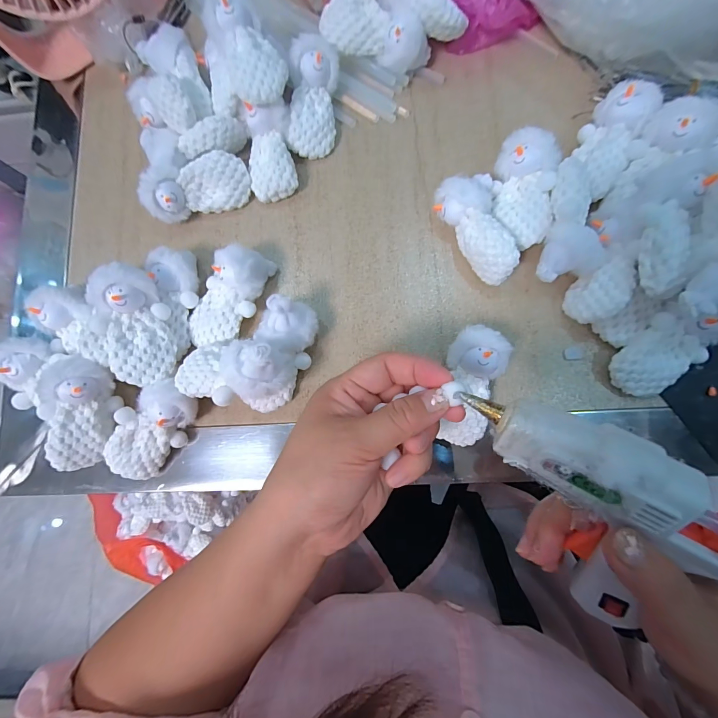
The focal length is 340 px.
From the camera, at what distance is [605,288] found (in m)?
0.235

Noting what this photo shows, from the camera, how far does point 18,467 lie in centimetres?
28.5

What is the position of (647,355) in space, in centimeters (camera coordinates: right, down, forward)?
(19.6, -0.2, 23.3)

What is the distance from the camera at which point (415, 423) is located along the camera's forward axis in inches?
6.68

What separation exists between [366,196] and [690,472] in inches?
10.73

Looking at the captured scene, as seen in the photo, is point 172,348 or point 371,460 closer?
point 371,460

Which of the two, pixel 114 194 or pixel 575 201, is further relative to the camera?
pixel 114 194

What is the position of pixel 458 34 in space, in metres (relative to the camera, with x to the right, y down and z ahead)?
(0.079, -0.257, 0.272)

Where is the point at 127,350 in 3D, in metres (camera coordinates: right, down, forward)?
(-0.165, -0.006, 0.244)

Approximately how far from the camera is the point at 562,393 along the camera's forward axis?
257mm

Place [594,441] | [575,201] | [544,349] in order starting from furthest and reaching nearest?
[544,349] > [575,201] > [594,441]

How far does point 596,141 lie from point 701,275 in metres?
0.138

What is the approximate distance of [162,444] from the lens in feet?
0.847

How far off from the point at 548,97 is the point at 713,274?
8.03 inches

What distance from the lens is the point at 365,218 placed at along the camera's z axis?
0.956ft

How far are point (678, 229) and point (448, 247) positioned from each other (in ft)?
0.462

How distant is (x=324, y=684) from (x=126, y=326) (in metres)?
0.254

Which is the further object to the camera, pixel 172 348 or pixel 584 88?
pixel 584 88

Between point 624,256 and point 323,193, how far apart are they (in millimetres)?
233

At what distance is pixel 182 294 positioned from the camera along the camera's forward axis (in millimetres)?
270

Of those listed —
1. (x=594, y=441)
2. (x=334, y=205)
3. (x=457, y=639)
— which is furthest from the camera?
(x=334, y=205)

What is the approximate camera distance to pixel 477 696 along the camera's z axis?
165 mm

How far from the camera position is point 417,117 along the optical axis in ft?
0.985
